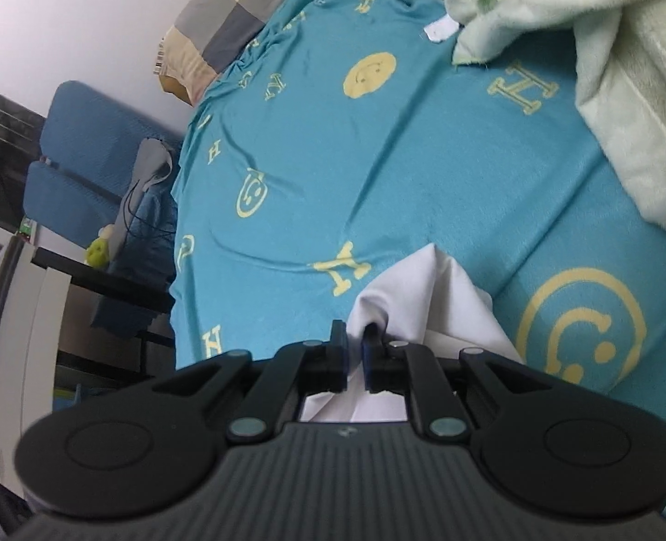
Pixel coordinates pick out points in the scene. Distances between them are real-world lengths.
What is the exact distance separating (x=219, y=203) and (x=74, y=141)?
1.067 metres

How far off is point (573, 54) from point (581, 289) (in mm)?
182

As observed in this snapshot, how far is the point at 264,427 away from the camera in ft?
0.193

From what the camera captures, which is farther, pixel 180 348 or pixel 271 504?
pixel 180 348

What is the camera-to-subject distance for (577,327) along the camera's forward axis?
13.3 centimetres

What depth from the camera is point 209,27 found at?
66.8 cm

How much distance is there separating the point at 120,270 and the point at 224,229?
83.7 centimetres

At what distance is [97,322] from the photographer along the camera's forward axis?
1173 millimetres

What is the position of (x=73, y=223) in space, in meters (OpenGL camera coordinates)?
(-1.143, 0.180, -1.179)

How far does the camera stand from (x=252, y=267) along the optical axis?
1.138ft

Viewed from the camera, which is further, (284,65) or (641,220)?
(284,65)

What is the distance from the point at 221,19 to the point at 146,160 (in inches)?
22.46

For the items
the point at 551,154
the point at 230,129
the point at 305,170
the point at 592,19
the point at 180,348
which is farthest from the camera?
the point at 230,129

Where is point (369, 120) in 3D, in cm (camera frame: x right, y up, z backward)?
(3.2, 13.4, -28.6)

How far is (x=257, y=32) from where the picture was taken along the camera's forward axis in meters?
0.634

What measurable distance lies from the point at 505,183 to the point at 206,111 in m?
0.743

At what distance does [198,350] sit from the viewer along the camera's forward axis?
0.377m

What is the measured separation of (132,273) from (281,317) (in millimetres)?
1001

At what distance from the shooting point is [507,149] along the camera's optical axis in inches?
7.62

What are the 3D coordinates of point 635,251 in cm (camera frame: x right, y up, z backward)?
(15.2, 0.7, -12.3)

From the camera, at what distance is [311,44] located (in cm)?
43.9

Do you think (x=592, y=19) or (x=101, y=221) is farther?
(x=101, y=221)

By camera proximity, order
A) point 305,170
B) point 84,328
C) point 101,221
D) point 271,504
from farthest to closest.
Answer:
1. point 84,328
2. point 101,221
3. point 305,170
4. point 271,504
